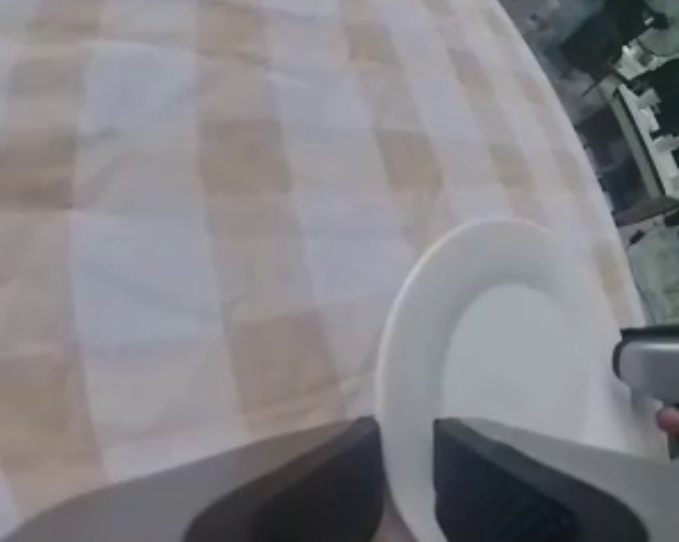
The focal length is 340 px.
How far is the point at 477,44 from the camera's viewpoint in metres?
0.205

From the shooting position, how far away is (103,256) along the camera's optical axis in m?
0.097

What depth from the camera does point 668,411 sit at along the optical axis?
127mm

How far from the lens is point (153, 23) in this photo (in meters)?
0.121

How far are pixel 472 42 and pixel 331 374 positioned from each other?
240 millimetres

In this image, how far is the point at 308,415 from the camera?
105 millimetres

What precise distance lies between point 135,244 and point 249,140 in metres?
0.055

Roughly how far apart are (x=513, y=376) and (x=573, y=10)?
3.579 meters

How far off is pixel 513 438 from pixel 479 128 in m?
0.163

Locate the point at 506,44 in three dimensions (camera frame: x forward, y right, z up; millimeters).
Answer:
(224, 132, 188)

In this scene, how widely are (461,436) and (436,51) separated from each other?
0.209 metres

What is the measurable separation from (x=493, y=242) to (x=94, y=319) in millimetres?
148

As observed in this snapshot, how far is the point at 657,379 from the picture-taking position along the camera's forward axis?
112 mm

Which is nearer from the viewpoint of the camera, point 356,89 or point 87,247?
point 87,247

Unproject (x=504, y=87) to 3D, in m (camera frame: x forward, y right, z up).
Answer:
(0.200, 0.112, 0.129)

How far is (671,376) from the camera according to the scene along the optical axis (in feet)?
0.352

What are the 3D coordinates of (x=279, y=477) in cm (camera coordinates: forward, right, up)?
(7.1, -1.4, -4.6)

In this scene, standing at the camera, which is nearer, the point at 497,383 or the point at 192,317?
the point at 192,317

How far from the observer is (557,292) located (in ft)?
0.489

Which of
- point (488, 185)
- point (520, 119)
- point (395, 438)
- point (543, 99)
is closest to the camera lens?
point (395, 438)

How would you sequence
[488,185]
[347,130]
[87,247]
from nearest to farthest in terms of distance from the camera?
[87,247] → [347,130] → [488,185]

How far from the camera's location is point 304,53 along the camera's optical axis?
14.4 cm

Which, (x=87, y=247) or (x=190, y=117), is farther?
(x=190, y=117)
